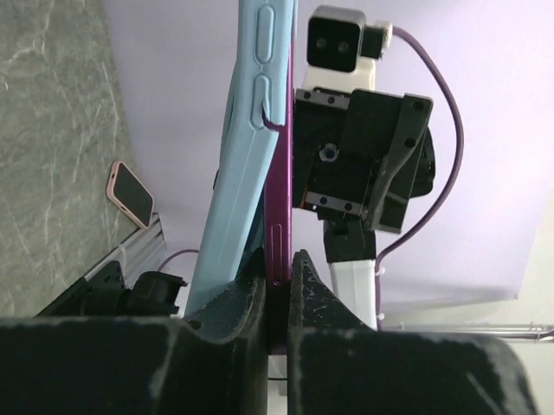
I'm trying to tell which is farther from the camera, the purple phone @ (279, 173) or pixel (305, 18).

Probably pixel (305, 18).

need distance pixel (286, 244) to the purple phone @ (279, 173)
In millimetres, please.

My estimate is 21 millimetres.

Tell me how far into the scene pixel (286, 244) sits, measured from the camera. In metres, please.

Depth: 0.109 metres.

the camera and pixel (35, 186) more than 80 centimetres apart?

No

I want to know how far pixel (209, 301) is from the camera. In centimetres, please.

The camera is 9.9 centimetres from pixel (209, 301).

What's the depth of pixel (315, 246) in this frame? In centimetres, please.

Around 82.2 centimetres.

